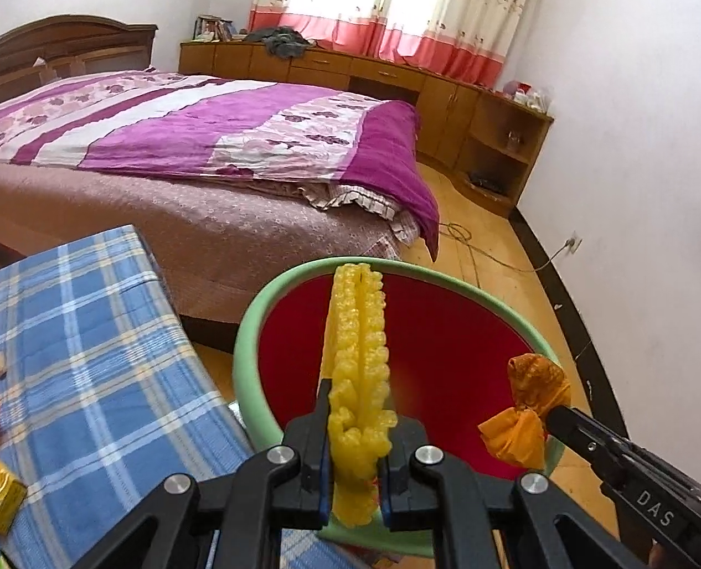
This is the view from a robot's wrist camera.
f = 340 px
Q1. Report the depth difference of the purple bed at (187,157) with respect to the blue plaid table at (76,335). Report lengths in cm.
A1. 44.8 cm

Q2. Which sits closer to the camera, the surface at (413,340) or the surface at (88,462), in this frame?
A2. The surface at (88,462)

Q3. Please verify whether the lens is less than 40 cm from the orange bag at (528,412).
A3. Yes

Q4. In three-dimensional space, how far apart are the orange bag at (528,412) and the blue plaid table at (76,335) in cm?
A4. 32.6 cm

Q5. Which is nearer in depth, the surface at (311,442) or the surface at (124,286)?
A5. The surface at (311,442)

